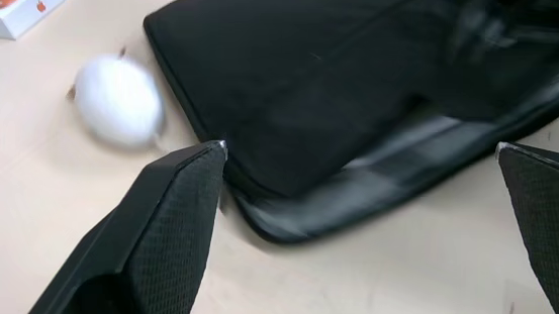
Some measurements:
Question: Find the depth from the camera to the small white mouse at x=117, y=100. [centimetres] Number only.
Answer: 29.3

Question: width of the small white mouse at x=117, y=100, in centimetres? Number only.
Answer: 5.9

